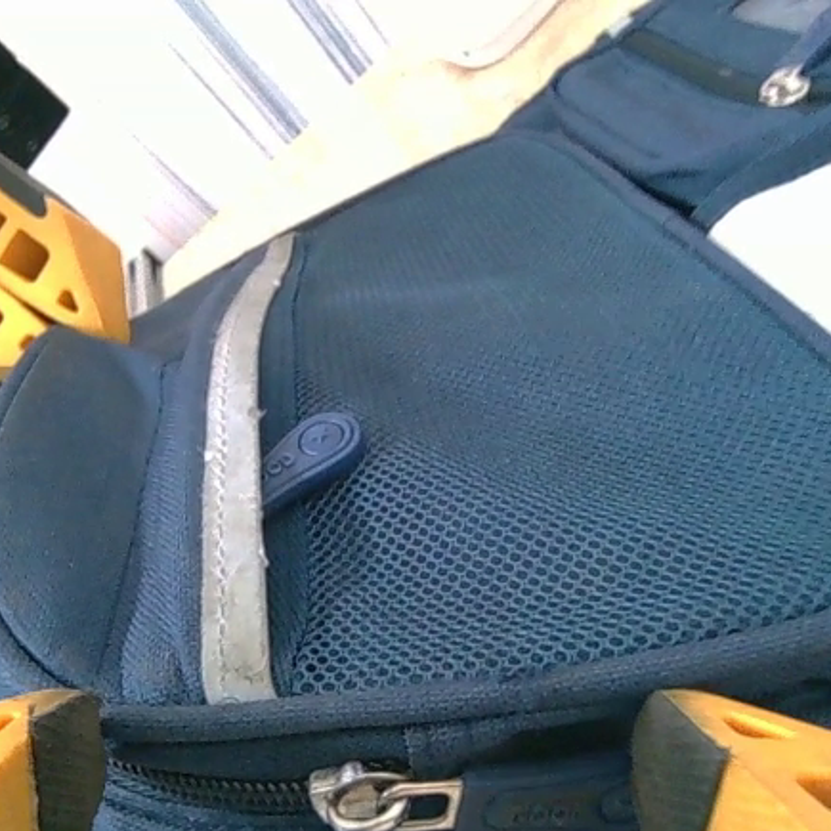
If the robot kept only the right half of the image, would the zipper at 788,86 still be visible? Answer: yes
To lose sight of the zipper at 788,86 as quickly as possible by panning, which way should the camera go, right or left? Answer: left
